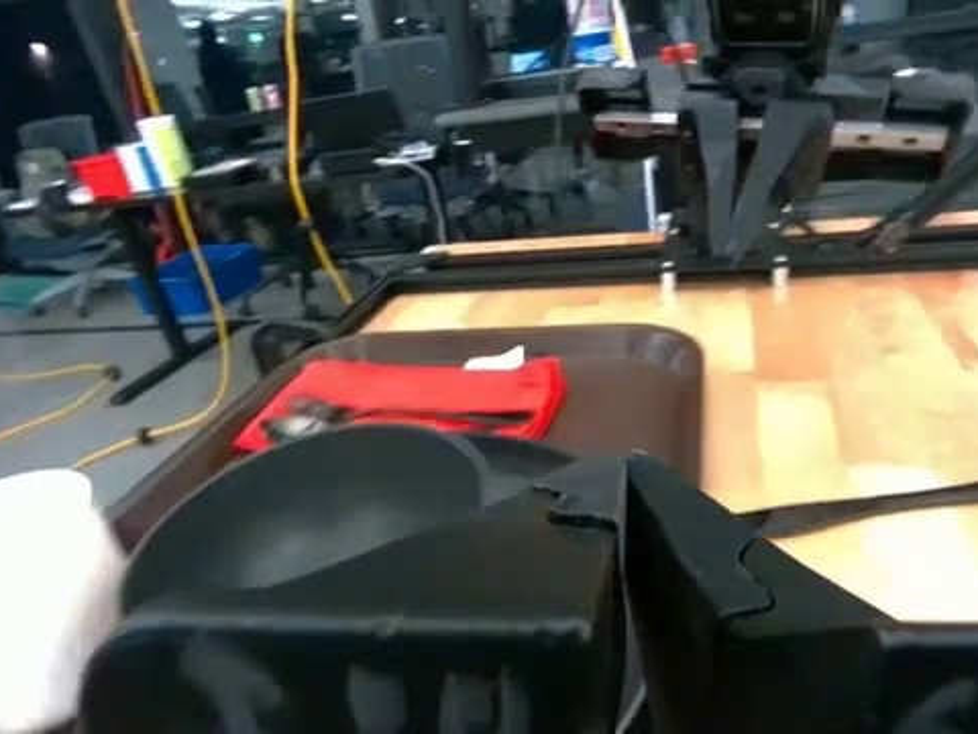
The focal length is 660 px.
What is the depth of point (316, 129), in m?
2.148
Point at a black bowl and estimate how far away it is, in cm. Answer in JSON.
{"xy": [351, 488], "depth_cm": 34.1}
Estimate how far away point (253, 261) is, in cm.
357.5
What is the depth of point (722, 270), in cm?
65.5
